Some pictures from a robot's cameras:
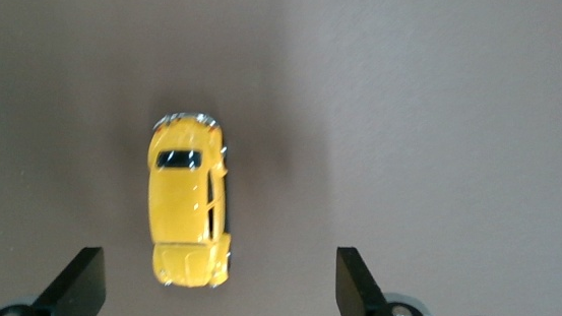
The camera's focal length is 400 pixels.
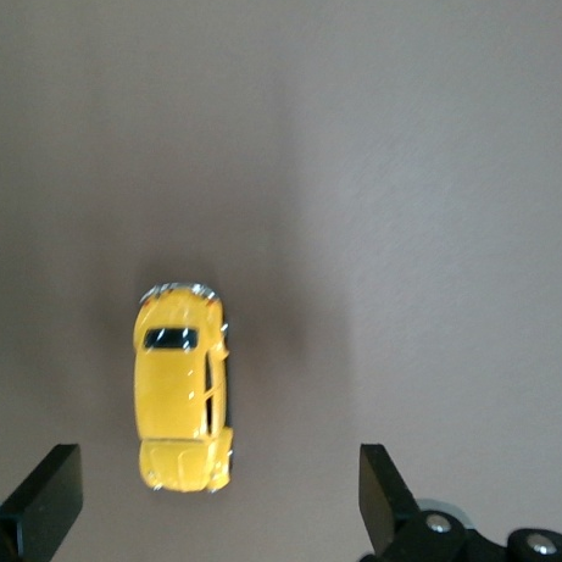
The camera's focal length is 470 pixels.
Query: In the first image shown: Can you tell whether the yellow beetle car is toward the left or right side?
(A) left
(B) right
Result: A
